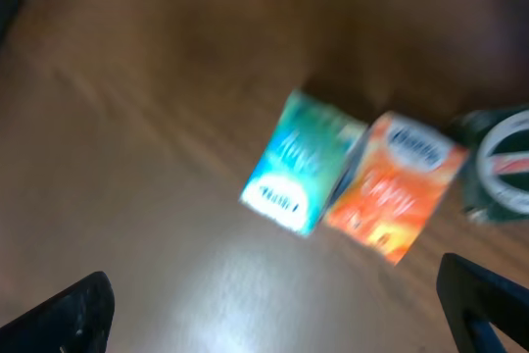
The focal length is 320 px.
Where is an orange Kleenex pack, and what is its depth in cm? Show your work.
Position in the image: (393, 185)
Endpoints: (354, 161), (434, 209)
Size in pixels = √((434 - 354)² + (209 - 161)²) = 93 px
Real size ≈ 5.0 cm
Depth = focal length × real size / size in pixels = 320 × 5.0 / 93 = 17.2 cm
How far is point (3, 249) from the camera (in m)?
0.283
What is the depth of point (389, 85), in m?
0.207
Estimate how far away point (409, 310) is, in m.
0.206
